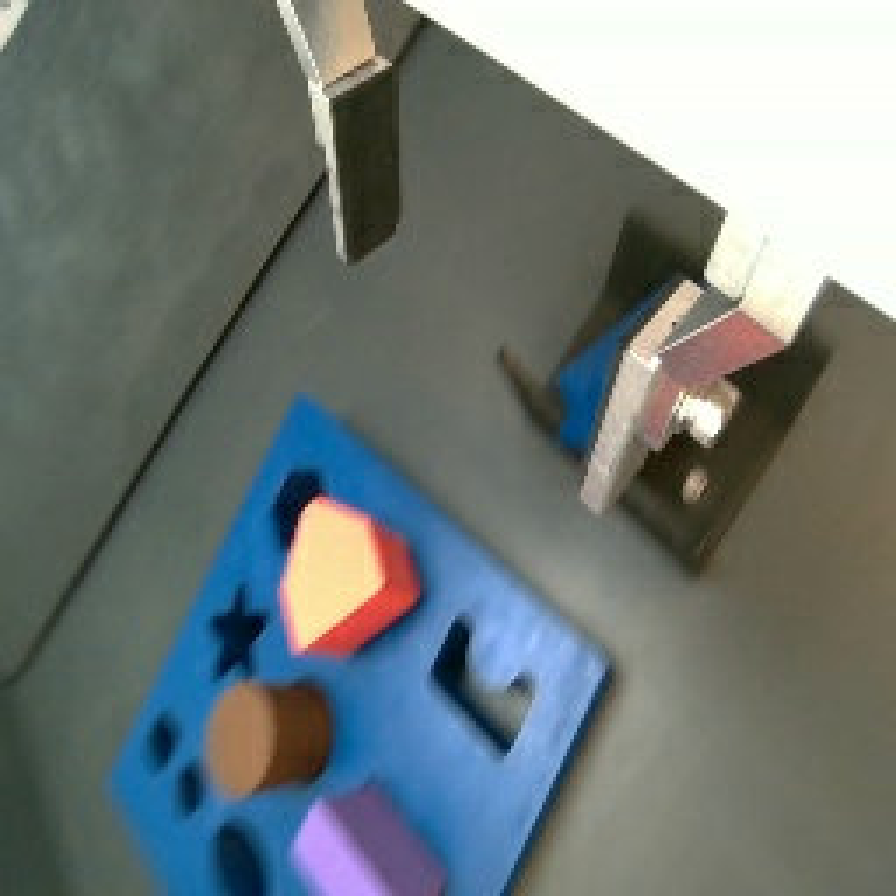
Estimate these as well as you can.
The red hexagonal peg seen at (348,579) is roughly 6.5 centimetres across.
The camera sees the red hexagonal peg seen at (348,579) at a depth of 26.1 centimetres.
